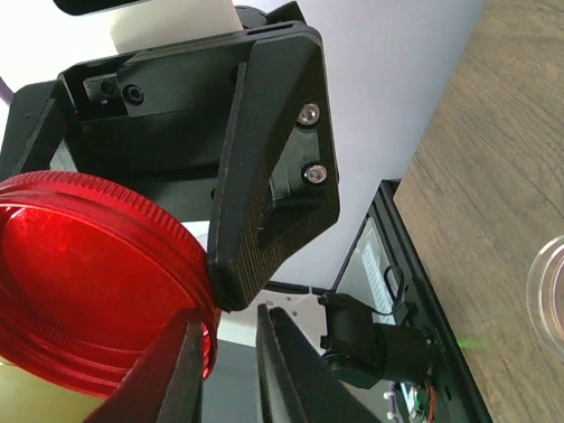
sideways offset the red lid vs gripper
4.0cm left
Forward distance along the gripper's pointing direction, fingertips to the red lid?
1.4cm
